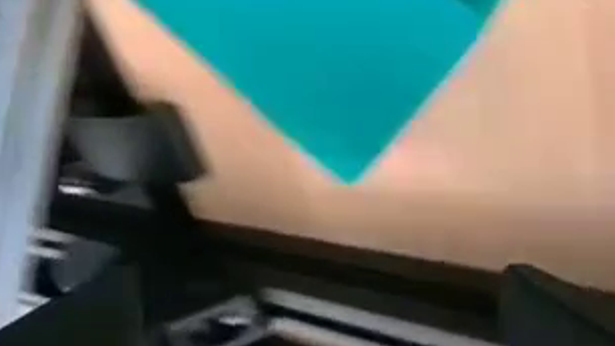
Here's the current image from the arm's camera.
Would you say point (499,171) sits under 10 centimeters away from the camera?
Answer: No
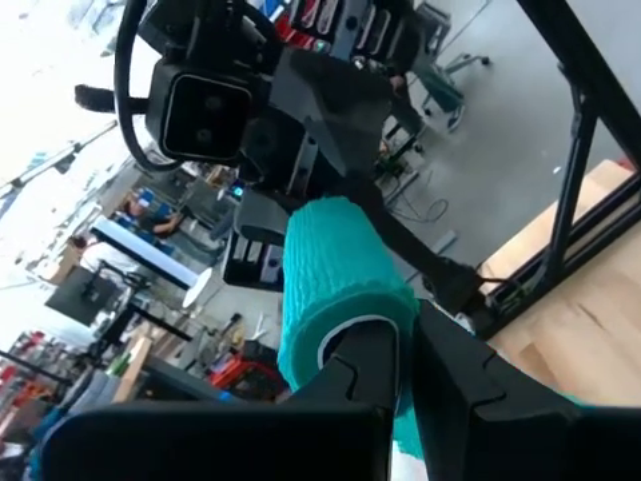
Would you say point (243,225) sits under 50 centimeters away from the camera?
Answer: Yes
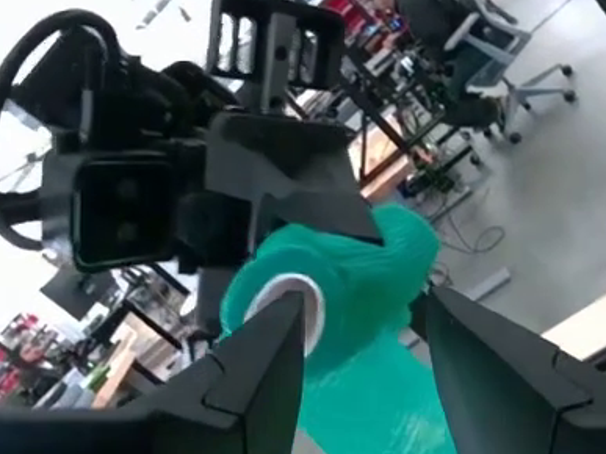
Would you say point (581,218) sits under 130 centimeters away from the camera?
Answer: No
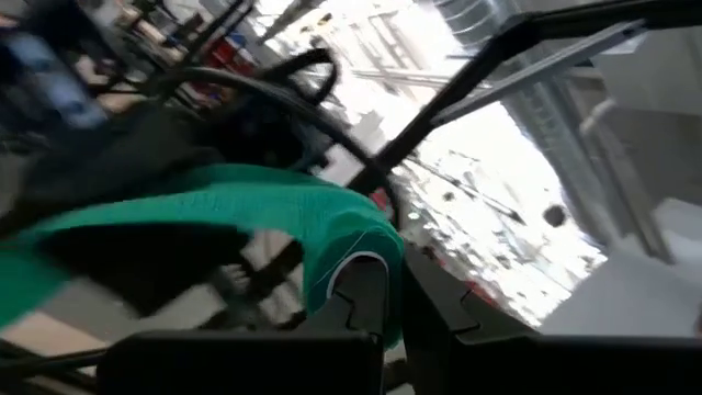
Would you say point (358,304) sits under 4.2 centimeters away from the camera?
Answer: No
